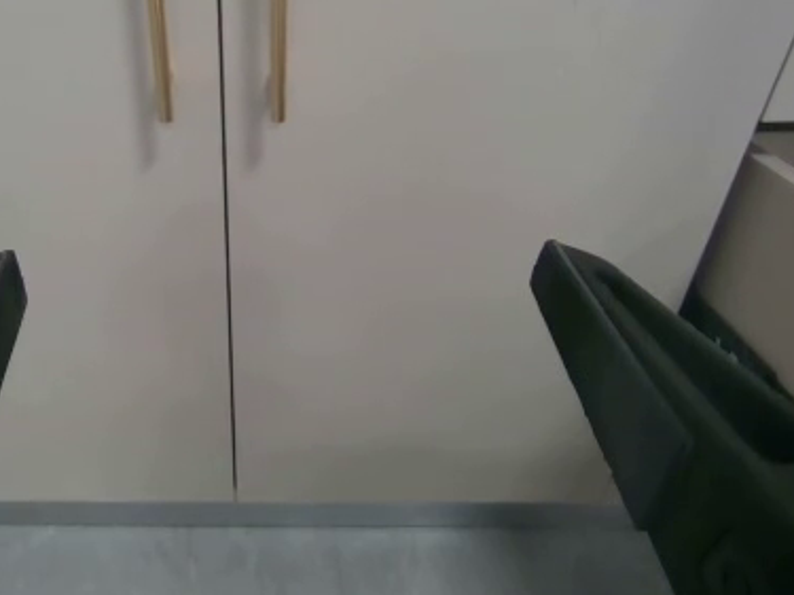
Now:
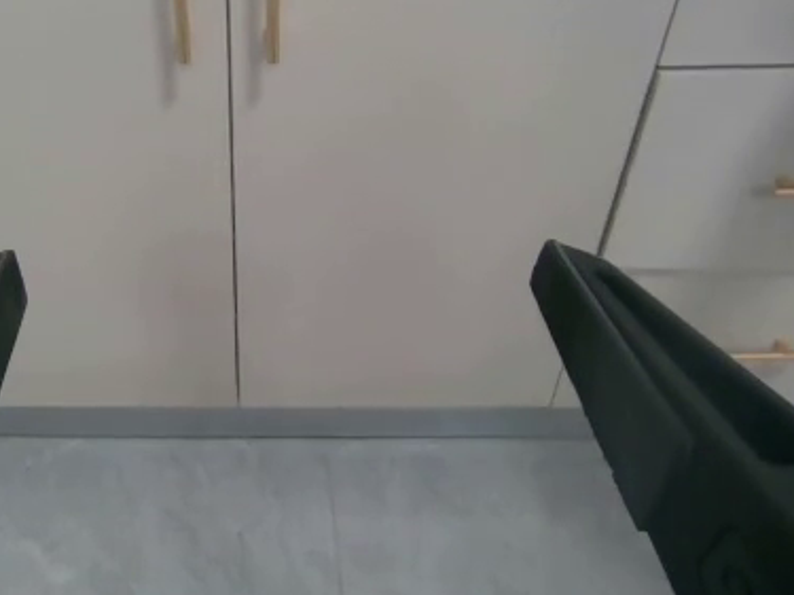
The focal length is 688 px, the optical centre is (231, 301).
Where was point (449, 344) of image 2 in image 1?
[485, 436]
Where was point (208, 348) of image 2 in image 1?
[200, 440]
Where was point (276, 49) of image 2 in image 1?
[282, 104]
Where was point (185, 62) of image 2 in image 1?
[168, 120]
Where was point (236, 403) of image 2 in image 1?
[232, 499]
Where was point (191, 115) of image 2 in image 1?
[176, 180]
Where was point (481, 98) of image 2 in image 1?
[539, 161]
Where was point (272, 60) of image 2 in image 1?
[276, 117]
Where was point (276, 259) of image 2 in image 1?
[280, 344]
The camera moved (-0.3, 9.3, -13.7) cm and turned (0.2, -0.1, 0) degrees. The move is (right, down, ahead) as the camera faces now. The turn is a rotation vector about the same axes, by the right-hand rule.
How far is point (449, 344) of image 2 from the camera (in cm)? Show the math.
Same point in image 1: (485, 436)
Lens distortion: small
With the camera's turn undone = (485, 436) rotated by (-0.2, 0.1, 0) degrees = (487, 439)
Shift in y = 439 - 344 = 95 px
Pixels from centre = 439 - 301 = 138 px
Depth = (focal length * move down - pixels from centre * move ahead) / shift = (688 * 9.3 - 138 * (-13.7)) / 95 = (6398.4 - (-1890.6)) / 95 = 8289 / 95 = 87.3 cm
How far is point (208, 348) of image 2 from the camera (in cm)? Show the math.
Same point in image 1: (200, 440)
Lens distortion: small
With the camera's turn undone = (200, 440) rotated by (-0.2, 0.1, 0) degrees = (201, 442)
Shift in y = 442 - 348 = 94 px
Pixels from centre = 442 - 301 = 141 px
Depth = (focal length * move down - pixels from centre * move ahead) / shift = (688 * 9.3 - 141 * (-13.7)) / 94 = (6398.4 - (-1931.7)) / 94 = 8330.1 / 94 = 88.6 cm
